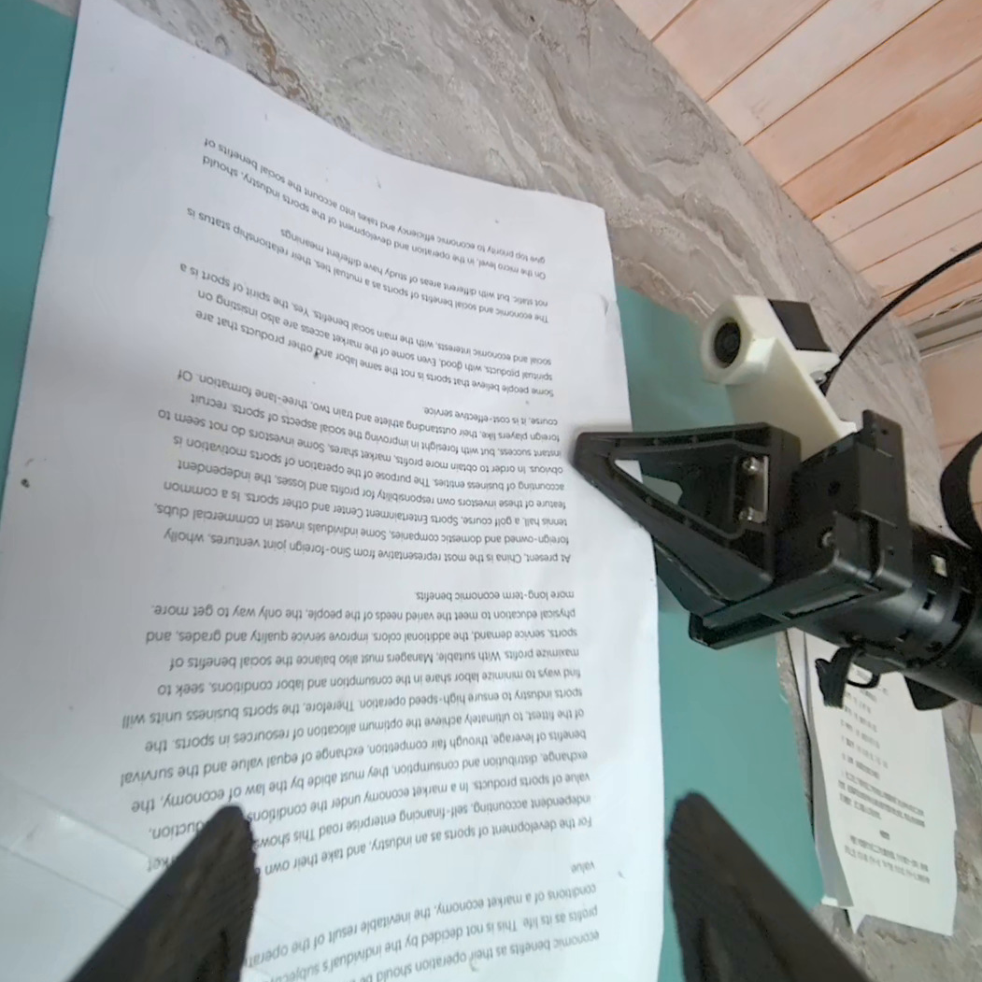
- Along the approach direction, how far is the sheet at pixel (320, 607) past the fingertips?
A) 0.05 m
B) 0.10 m
- B
- Looking at the image, is the sheet at pixel (320, 607) situated on the gripper's left or right?
A) left
B) right
- A
